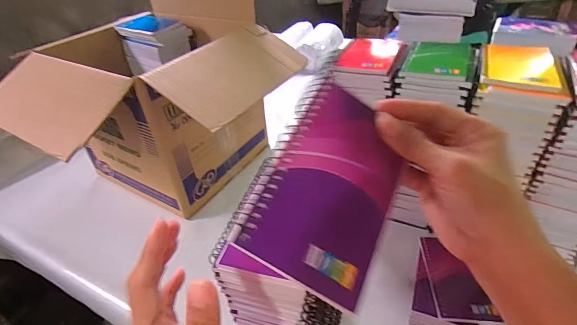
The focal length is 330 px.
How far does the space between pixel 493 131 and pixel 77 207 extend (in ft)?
2.59

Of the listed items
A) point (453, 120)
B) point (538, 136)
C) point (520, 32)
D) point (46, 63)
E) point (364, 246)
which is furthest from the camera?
point (520, 32)

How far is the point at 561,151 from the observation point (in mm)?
417

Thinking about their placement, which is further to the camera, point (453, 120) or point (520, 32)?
point (520, 32)

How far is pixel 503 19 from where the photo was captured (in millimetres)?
1018

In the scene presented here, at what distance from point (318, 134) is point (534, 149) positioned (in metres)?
0.35

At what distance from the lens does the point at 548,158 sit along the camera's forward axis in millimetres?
430

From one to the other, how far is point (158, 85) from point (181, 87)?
32 millimetres

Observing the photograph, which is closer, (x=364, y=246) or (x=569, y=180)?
(x=364, y=246)

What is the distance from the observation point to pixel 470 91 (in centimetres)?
42.0

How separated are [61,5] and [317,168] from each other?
129.5 cm

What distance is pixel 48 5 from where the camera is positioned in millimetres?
1071

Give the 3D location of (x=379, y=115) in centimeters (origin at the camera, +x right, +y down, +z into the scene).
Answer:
(6.3, -3.3, 23.3)

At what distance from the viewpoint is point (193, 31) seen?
71.9 centimetres

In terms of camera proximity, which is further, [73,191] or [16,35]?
[16,35]

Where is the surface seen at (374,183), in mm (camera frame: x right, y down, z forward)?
(56, 14, 221)

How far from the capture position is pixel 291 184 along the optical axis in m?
0.20

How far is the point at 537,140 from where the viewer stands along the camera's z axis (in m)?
0.41

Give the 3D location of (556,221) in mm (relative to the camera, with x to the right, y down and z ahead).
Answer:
(369, 81, 467)

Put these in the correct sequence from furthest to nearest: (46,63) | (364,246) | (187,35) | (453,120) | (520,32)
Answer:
(520,32) → (187,35) → (46,63) → (453,120) → (364,246)

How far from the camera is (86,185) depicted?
2.437 feet

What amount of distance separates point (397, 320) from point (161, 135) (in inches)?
17.33

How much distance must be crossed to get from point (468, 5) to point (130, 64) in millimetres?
782
